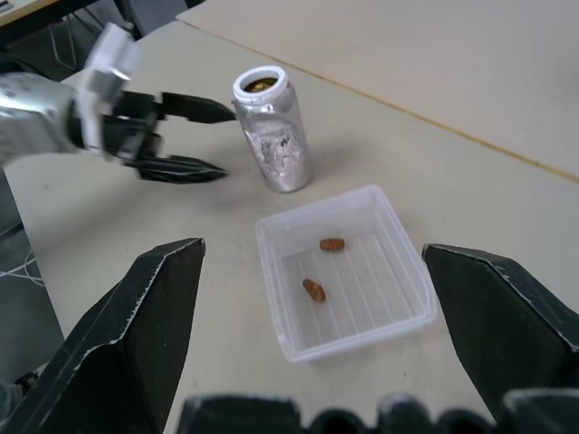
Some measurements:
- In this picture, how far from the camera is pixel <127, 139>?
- About 30 cm
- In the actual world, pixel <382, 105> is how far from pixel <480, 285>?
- About 35 cm
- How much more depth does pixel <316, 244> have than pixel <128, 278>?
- About 24 cm
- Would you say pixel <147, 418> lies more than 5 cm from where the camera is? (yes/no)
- Yes
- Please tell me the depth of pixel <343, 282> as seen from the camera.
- About 28 cm
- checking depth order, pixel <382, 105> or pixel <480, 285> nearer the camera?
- Pixel <480, 285>
